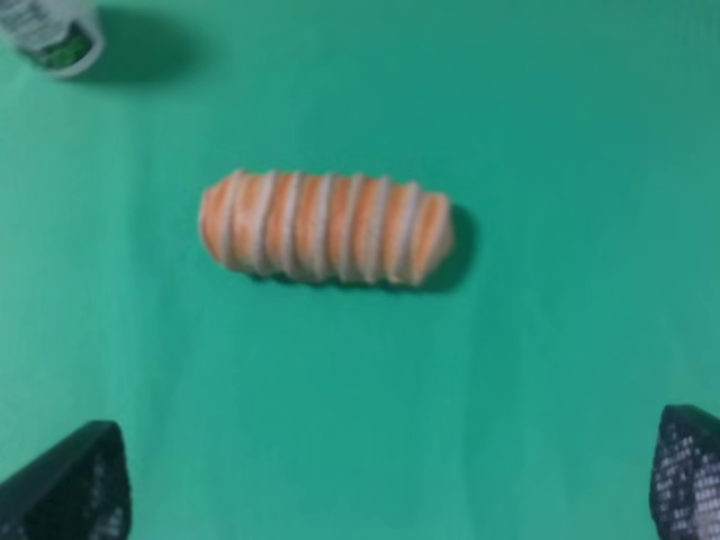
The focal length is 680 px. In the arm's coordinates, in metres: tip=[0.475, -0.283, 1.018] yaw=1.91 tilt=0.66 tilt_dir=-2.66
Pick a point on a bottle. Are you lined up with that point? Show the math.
Bottle: at (51, 34)
Going straight down, the gripper lands at: (420, 454)
Gap right in the image ~ -0.220 m
Gap up in the image ~ 0.257 m
Image right, in the arm's axes = (cos(yaw), sin(yaw)) = (cos(1.91), sin(1.91)) = (-0.333, 0.943)
Image up, in the arm's axes = (-sin(yaw), cos(yaw)) = (-0.943, -0.333)
Move = gap right * image right + gap up * image up = -0.220 * (-0.333, 0.943) + 0.257 * (-0.943, -0.333) = (-0.169, -0.293) m
New position = tip + move = (0.475, -0.283) + (-0.169, -0.293) = (0.306, -0.576) m
Length of the move = sqrt((-0.169)**2 + (-0.293)**2) = 0.338 m
Lined up (within 0.02 m)? 0.338 >= 0.02, so no
